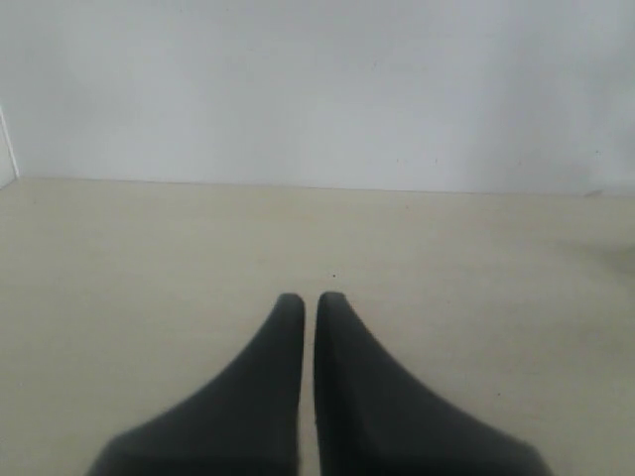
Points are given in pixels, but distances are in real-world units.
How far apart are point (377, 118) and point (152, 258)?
0.338 m

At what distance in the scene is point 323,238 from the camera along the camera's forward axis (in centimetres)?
56.4

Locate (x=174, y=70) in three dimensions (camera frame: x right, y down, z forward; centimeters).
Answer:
(-18.3, -18.8, 63.7)

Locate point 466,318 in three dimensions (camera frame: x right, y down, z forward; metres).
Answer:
(0.134, 0.091, 0.434)

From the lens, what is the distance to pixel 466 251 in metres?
0.541

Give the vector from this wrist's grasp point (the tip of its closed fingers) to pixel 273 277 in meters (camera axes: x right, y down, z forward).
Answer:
(-0.044, 0.029, 0.369)

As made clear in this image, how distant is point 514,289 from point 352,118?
304mm

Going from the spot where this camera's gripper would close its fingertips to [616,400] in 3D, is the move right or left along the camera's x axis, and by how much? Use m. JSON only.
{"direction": "right", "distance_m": 0.214}

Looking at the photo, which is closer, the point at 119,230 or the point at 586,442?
the point at 586,442

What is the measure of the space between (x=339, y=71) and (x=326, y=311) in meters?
0.564

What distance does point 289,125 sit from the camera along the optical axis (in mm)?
662

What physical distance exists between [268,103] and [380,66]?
15.3 cm

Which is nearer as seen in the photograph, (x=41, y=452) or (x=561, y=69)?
(x=41, y=452)

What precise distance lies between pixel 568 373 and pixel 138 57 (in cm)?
58.8

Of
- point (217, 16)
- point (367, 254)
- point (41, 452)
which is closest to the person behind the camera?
point (41, 452)

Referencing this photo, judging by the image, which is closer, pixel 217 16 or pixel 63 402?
pixel 63 402

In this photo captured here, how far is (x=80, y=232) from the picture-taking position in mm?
571

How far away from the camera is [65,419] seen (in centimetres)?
33.1

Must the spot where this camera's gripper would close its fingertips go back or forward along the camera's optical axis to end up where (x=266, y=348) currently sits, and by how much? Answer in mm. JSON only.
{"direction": "back", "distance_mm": 33}

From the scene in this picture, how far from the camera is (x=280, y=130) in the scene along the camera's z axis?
0.666 meters

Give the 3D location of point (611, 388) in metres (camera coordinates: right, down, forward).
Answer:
(0.218, 0.127, 0.363)

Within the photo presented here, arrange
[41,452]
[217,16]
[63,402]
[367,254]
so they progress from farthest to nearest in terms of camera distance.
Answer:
[217,16], [367,254], [63,402], [41,452]

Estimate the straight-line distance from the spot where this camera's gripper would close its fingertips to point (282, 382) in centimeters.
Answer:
4.5

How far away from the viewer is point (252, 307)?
0.444 m

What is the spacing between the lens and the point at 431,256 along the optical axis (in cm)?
53.1

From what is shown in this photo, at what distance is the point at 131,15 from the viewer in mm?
610

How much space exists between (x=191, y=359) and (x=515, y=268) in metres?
0.336
